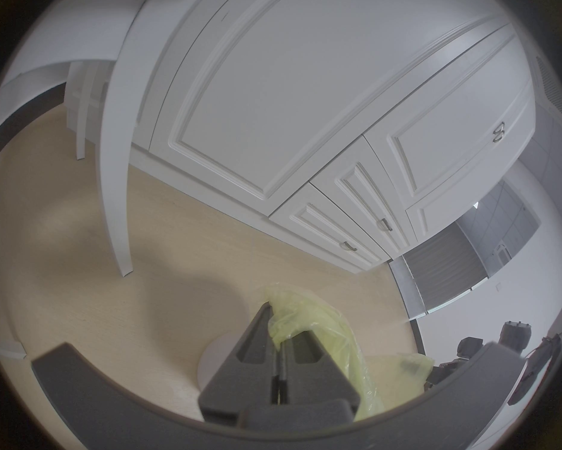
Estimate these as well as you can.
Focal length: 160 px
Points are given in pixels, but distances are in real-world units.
- the spot at pixel column 145, row 201 to the spot at pixel column 262, row 187 straight line: 32.0 centimetres
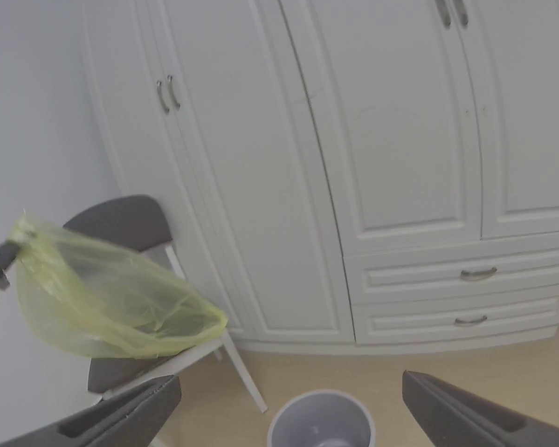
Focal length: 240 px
- the spot at pixel column 322, row 147 to the spot at pixel column 367, row 382 straight line: 76.1 centimetres
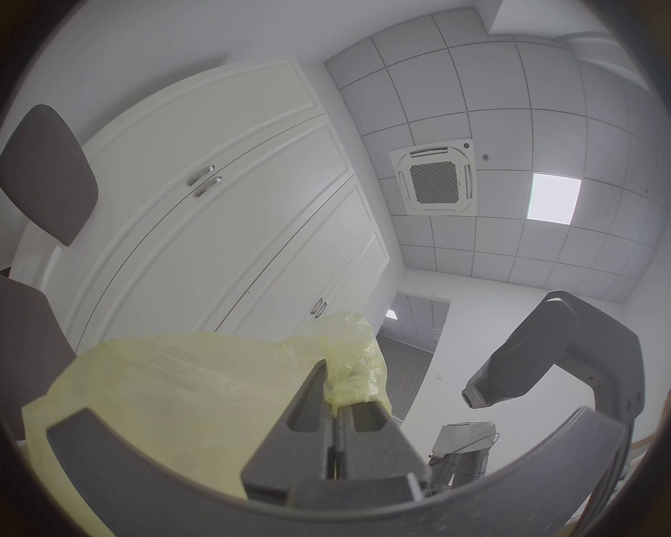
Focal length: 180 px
- the spot at pixel column 349, row 252 to the spot at pixel column 412, row 345 straight line: 679.6 centimetres
